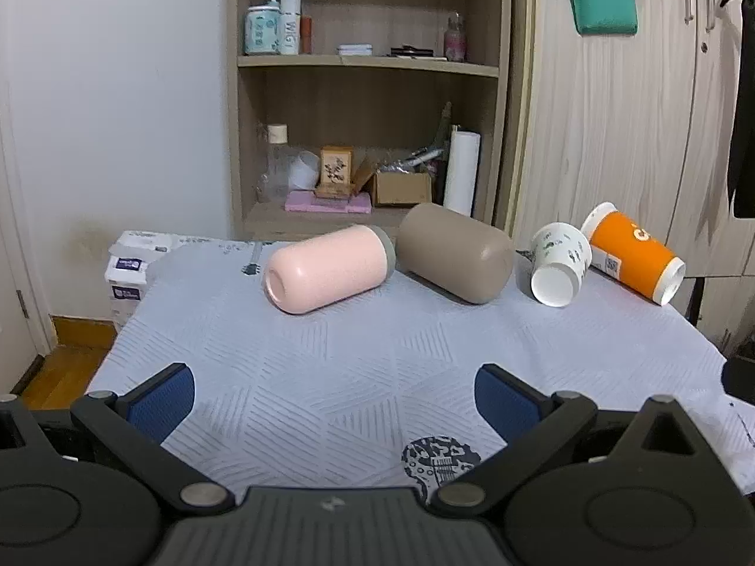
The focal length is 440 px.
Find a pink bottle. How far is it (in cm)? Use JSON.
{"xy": [309, 275], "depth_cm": 36.7}
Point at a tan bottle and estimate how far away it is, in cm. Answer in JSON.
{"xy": [466, 256], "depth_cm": 38.8}
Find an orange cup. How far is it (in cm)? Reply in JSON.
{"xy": [626, 253], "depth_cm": 43.2}
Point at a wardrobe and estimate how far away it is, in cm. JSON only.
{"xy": [629, 120], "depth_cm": 62.7}
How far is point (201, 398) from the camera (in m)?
0.283
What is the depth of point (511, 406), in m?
0.112
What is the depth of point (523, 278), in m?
0.464
